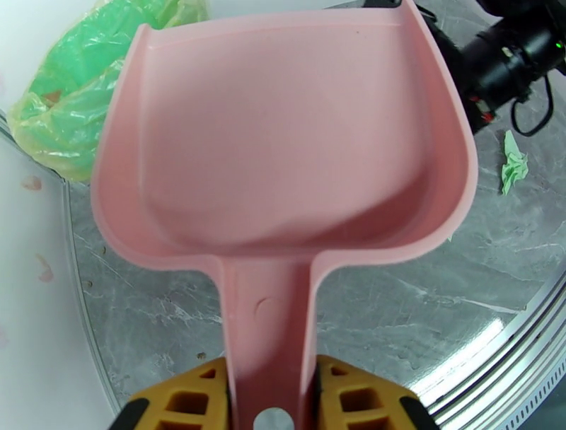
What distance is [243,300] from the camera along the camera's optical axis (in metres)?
0.07

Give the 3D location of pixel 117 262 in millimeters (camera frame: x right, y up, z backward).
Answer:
(-248, -64, -414)

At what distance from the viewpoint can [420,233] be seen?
8.2 centimetres

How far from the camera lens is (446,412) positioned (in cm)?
26.9

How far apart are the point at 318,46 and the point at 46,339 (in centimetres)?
51.3

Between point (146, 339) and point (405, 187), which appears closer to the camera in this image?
point (405, 187)

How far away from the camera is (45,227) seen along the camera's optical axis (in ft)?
1.48

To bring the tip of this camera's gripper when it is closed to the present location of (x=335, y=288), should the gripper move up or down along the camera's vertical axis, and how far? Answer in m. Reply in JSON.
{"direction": "down", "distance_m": 0.033}

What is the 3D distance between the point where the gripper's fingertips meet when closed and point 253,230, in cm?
5.2

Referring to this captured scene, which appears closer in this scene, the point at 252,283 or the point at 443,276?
the point at 252,283

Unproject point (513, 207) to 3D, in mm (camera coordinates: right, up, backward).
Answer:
(360, 20, -338)

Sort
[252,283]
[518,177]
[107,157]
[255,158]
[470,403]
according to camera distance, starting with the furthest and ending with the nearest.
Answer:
[518,177]
[470,403]
[255,158]
[107,157]
[252,283]

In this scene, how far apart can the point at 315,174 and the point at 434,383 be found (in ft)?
1.10

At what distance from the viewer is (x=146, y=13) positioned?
291 millimetres

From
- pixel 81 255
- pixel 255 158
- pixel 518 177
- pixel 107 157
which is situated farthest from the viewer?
pixel 81 255

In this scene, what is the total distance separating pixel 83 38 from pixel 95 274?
36.7 centimetres

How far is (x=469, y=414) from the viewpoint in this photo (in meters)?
0.26

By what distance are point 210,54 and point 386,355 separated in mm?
349

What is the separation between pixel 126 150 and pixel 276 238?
0.239 ft

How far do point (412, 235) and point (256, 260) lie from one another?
1.93 inches

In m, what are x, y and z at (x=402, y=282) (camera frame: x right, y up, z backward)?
(0.156, -0.076, -0.340)

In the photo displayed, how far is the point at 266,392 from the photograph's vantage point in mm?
70

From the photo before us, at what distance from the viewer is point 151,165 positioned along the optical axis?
121 mm

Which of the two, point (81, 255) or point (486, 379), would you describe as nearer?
point (486, 379)

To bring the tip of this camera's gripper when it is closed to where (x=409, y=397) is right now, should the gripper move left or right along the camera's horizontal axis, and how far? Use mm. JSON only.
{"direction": "right", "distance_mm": 33}

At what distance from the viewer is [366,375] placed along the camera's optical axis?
0.242 ft

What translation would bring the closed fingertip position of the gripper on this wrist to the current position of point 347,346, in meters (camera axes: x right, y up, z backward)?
(0.083, -0.102, -0.236)
